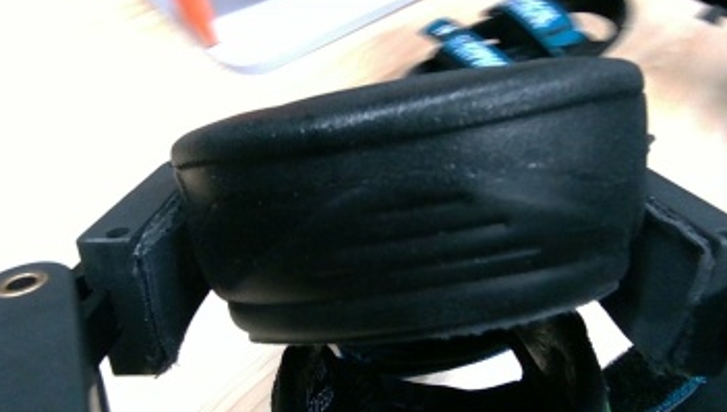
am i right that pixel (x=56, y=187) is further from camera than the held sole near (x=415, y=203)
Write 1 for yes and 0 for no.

1

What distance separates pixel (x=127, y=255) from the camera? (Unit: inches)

2.8 inches from the camera.

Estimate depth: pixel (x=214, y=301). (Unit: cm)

Roughly 21.8 centimeters.

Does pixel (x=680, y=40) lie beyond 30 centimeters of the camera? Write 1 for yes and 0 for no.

1

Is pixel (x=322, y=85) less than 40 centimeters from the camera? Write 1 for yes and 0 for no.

1

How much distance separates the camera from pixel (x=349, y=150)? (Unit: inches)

Around 2.2 inches.

